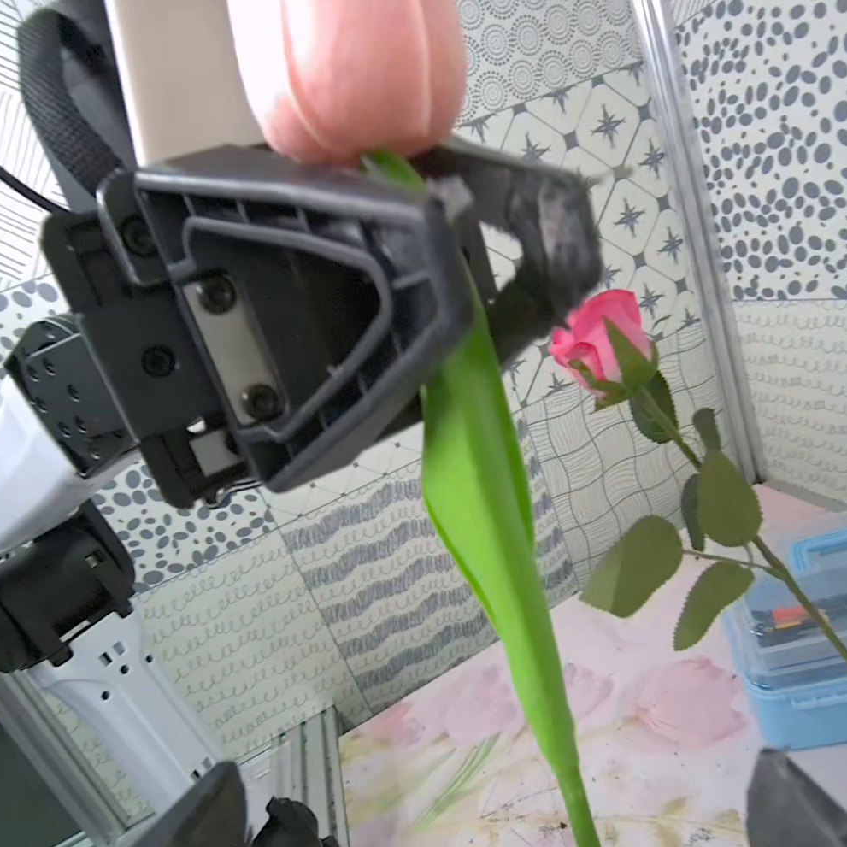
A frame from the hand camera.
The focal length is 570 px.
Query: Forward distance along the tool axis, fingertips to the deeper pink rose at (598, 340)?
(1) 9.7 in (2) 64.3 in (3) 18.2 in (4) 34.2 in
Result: (1) 9.7 in
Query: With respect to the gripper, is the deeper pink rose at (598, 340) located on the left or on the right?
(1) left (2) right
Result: (2) right
